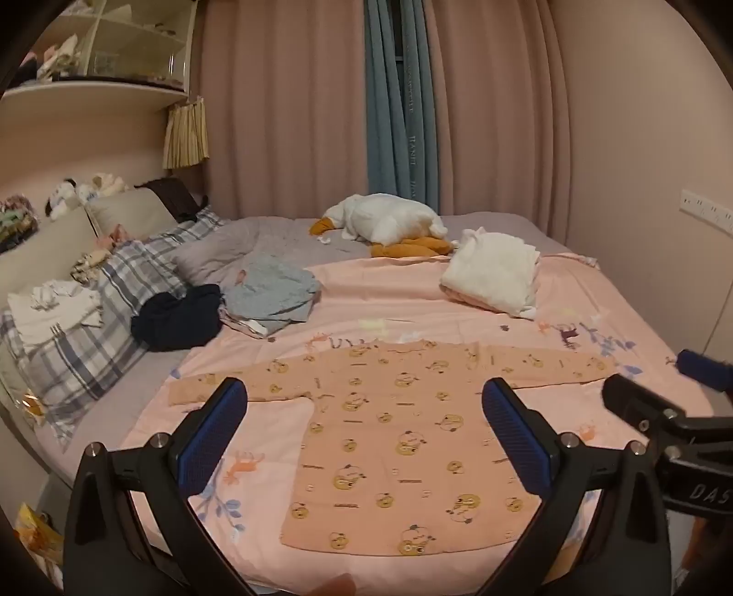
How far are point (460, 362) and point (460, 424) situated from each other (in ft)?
0.573

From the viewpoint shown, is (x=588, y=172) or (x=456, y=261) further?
(x=588, y=172)

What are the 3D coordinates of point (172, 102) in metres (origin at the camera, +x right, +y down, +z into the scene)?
(-1.140, -1.158, 1.038)

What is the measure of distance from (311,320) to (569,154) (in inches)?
70.63

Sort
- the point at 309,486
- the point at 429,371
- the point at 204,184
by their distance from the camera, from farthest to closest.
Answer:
the point at 204,184 → the point at 429,371 → the point at 309,486

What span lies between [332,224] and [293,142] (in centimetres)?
55.9

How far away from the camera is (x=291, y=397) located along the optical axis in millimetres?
514

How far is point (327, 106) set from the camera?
4.112 feet

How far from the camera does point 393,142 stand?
4.402 ft

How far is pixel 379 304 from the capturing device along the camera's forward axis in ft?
2.697

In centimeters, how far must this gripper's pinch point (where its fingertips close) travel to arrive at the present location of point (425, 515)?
31.0

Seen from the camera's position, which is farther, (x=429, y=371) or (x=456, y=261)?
(x=456, y=261)

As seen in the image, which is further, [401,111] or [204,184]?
[204,184]

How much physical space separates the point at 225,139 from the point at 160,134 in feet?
1.504

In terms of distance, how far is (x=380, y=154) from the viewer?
4.510 feet

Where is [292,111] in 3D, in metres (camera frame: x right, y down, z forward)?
(-0.415, -1.042, 1.262)

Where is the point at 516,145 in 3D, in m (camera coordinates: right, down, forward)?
(0.870, -0.895, 1.285)

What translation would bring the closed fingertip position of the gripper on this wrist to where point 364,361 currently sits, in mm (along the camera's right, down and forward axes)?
(-6, 100, 476)

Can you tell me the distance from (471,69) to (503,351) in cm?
150.2

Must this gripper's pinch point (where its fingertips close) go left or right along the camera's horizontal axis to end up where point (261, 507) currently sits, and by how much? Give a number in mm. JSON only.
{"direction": "left", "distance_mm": 153}

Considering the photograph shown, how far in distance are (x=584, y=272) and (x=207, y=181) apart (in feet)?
6.501

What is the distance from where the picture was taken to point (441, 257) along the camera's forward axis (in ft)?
2.901

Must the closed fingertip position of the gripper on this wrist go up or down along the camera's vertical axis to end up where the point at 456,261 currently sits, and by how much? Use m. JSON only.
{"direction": "up", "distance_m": 0.148}

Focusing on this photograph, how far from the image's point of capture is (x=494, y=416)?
9.7cm

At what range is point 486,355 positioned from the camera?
588 mm

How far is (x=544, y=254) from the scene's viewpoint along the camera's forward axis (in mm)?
912

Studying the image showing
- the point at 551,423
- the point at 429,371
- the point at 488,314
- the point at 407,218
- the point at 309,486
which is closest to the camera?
the point at 309,486
